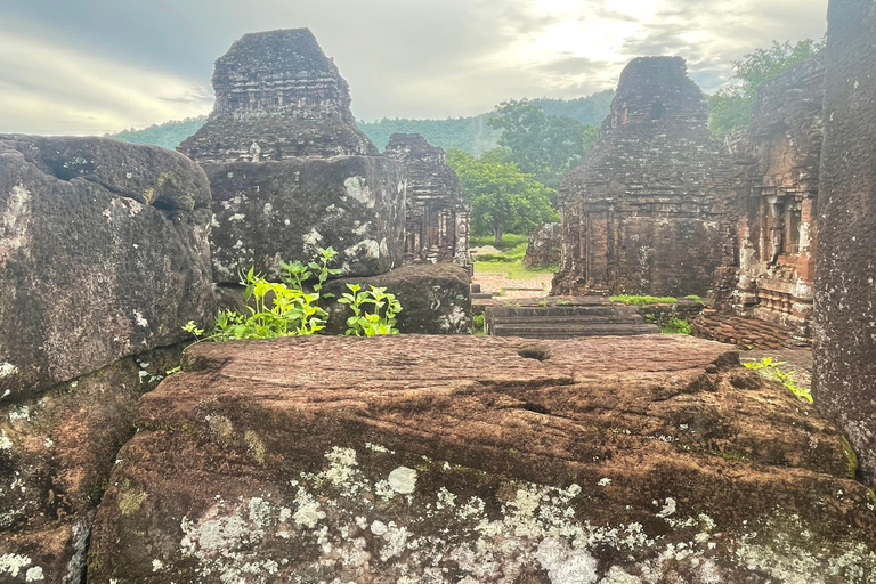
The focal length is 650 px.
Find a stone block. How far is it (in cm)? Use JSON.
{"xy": [306, 213], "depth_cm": 292.7}
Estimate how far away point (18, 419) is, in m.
2.13
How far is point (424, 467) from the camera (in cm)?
209.2
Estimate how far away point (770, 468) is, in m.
2.06
